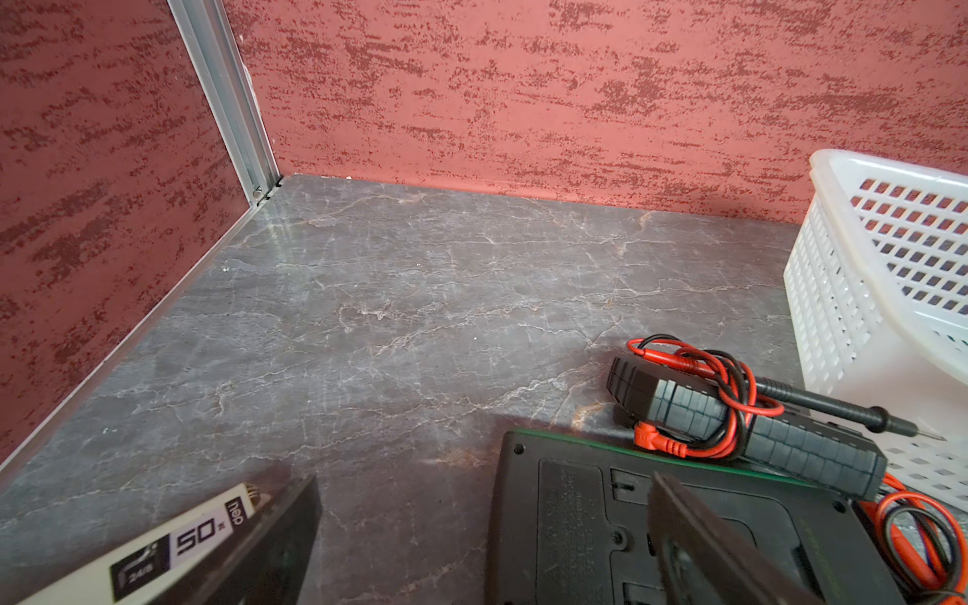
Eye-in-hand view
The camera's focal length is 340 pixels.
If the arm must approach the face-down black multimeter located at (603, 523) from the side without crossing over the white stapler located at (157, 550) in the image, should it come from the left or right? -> Right.
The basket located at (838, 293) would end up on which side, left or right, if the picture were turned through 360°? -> Right.
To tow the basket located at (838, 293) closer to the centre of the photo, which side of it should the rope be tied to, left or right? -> Left.
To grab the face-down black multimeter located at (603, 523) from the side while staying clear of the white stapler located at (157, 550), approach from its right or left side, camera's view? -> Right.
